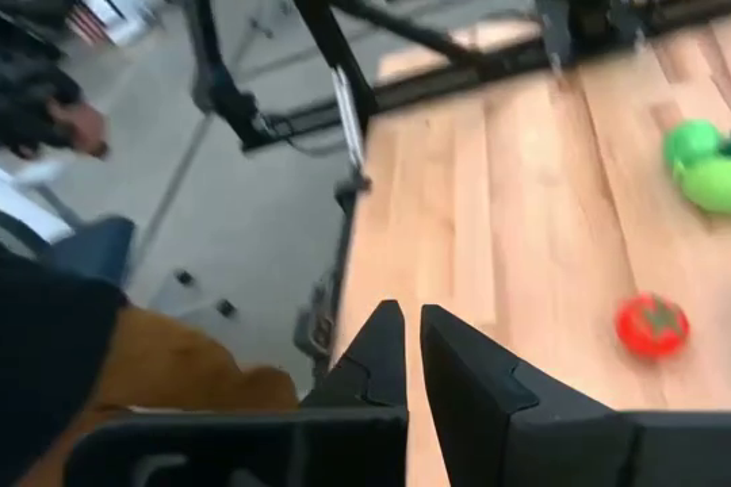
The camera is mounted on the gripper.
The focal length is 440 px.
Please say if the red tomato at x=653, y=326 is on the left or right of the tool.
right

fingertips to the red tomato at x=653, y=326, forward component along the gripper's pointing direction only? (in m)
0.223

